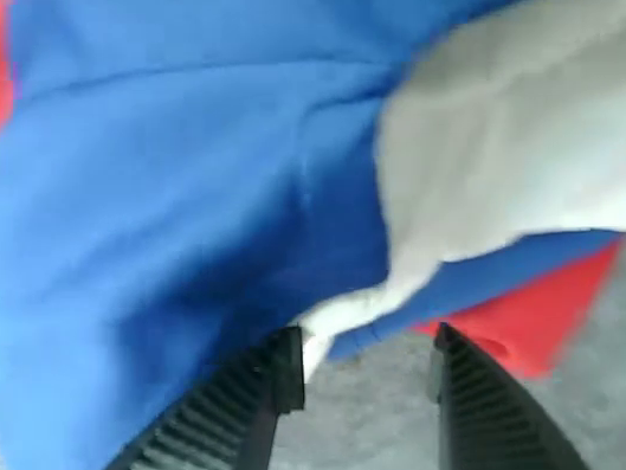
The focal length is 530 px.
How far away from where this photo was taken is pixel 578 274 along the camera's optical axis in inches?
5.93

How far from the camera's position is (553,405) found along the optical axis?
18.9 centimetres

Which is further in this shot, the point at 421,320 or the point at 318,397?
the point at 318,397

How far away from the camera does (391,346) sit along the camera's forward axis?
0.186m

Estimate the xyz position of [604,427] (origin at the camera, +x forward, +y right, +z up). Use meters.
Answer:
(0.189, 0.106, -0.070)

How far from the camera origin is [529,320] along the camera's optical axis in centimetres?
15.1

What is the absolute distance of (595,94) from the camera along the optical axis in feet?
0.379

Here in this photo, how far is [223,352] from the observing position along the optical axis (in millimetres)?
127

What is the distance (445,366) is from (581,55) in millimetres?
72

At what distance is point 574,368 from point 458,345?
0.293 ft

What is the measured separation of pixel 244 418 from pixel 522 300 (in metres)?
0.090

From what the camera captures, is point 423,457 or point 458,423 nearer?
point 458,423

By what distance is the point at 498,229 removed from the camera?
131 millimetres

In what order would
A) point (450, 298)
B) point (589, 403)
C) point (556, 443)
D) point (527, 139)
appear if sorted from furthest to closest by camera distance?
point (589, 403) > point (450, 298) > point (527, 139) > point (556, 443)

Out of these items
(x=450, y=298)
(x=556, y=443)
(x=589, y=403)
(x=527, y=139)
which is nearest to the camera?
(x=556, y=443)

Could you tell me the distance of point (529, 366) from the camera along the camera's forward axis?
158mm

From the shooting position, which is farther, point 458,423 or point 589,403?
point 589,403

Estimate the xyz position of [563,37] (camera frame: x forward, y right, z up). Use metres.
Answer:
(0.112, 0.053, 0.041)

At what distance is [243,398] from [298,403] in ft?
0.071

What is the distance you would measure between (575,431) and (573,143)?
12.3cm

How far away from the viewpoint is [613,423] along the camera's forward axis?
0.615 ft

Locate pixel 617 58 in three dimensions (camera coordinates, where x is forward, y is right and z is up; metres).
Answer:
(0.113, 0.065, 0.038)

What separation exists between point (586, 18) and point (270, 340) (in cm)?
9.8
